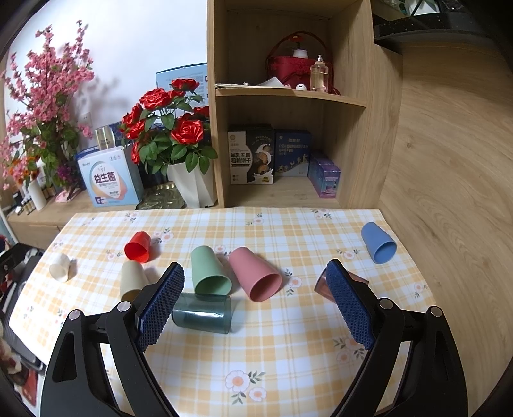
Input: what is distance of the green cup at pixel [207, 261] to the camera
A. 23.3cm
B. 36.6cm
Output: B.
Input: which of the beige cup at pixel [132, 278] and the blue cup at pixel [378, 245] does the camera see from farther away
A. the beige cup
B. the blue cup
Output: B.
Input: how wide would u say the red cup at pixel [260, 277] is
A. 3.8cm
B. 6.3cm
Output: B.
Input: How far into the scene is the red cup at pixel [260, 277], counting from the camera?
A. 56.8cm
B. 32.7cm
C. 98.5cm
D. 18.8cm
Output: B.
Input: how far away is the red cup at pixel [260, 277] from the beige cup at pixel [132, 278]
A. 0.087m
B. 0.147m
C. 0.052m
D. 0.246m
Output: D.
